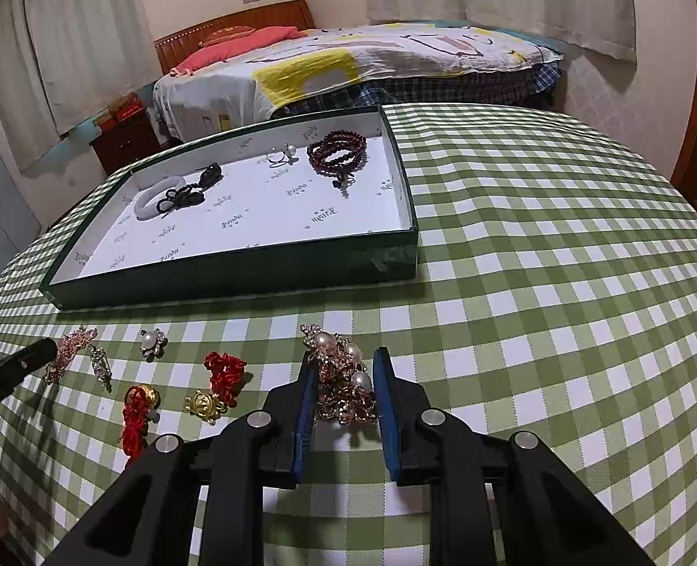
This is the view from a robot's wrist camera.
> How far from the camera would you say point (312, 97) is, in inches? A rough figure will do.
Its depth is about 20 inches.
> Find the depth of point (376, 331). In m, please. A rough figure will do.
Maybe 0.15 meters.
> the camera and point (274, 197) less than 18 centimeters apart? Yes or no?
no
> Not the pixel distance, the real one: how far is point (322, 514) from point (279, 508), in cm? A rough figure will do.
That's roughly 2 centimeters.
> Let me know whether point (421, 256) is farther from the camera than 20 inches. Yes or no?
no
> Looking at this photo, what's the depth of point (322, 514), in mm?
95 millimeters from the camera.
